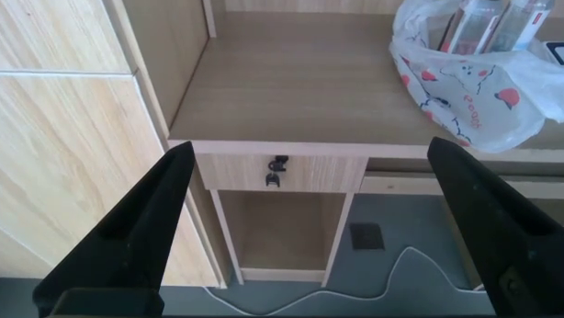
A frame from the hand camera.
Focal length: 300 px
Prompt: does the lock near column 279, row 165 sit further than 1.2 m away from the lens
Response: no

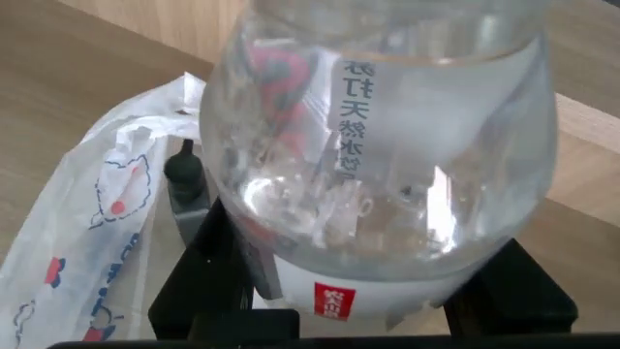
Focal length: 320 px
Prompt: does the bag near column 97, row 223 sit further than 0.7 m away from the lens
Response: no

